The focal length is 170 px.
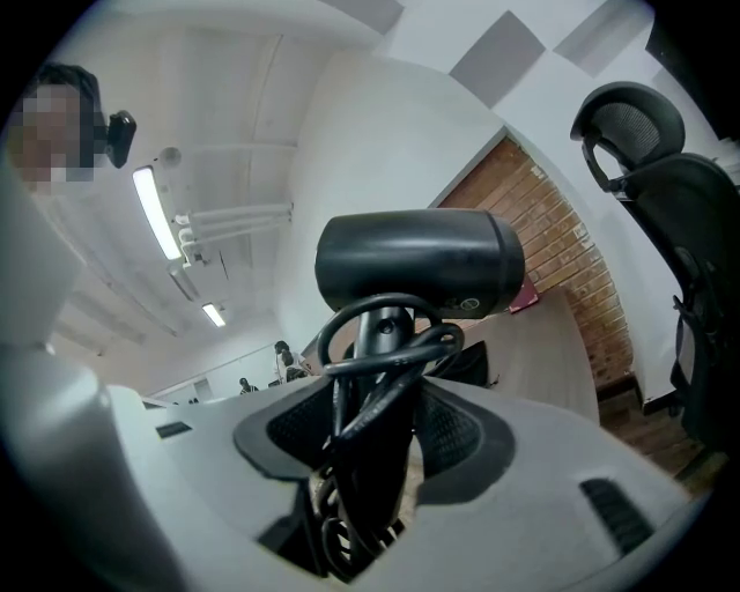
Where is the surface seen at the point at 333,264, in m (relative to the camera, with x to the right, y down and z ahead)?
(-0.023, -0.016, 0.106)

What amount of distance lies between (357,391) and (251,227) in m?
2.407

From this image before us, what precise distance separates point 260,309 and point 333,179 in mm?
4413

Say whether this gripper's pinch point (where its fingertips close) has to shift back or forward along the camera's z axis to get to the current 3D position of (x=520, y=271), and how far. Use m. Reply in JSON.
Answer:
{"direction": "back", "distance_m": 0.018}

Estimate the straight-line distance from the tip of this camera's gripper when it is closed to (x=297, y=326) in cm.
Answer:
361.1

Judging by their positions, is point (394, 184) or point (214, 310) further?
point (214, 310)

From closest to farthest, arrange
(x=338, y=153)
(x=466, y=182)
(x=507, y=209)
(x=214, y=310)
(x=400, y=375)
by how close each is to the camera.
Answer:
(x=400, y=375), (x=507, y=209), (x=466, y=182), (x=338, y=153), (x=214, y=310)

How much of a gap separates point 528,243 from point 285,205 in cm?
237.2

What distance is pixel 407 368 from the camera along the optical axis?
3.59 inches

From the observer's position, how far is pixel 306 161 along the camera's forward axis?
147.0 cm

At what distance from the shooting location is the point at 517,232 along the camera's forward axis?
25.53 inches

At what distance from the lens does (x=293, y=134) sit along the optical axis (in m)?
1.407

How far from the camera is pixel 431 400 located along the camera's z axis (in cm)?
7.9

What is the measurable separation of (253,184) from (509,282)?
252.0cm

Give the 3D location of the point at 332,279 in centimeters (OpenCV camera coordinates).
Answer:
(-2.4, -0.7, 10.8)

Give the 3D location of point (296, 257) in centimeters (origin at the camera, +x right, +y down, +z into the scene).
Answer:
(-101.2, -44.8, 227.3)

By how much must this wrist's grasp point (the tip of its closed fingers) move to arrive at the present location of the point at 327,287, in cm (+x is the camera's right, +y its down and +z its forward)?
(-2.0, -5.5, 0.3)

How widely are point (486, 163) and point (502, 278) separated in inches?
37.41

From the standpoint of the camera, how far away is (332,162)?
1.219 m

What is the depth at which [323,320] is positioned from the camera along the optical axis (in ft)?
7.332

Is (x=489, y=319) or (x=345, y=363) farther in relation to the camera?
(x=489, y=319)

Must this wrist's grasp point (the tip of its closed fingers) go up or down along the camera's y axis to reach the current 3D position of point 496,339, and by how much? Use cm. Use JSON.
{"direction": "down", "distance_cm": 14.8}

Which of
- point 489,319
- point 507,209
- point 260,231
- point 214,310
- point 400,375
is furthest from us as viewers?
point 214,310

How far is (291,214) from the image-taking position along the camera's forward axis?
2.032 meters

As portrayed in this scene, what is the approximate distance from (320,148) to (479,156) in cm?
132.2

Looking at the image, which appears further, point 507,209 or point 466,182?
point 466,182

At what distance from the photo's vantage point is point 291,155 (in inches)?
64.37
